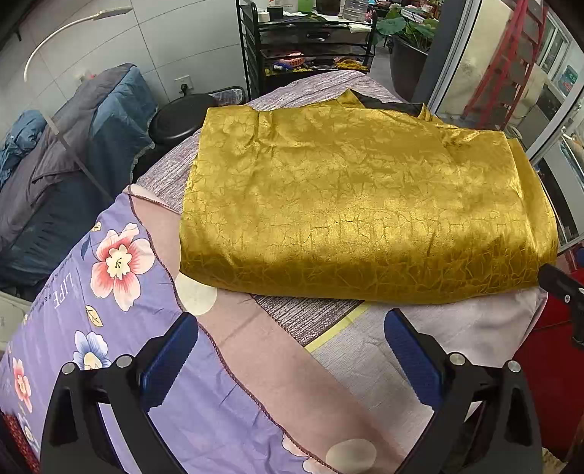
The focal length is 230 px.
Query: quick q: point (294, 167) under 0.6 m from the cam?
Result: yes
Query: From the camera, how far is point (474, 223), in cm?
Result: About 17.6 cm from the camera.
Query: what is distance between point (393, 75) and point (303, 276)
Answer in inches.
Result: Approximately 91.8 in.
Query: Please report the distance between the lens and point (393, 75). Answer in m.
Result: Estimated at 1.653 m.
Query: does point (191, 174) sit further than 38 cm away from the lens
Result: no
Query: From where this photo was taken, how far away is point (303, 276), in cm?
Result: Around 20.7 cm.
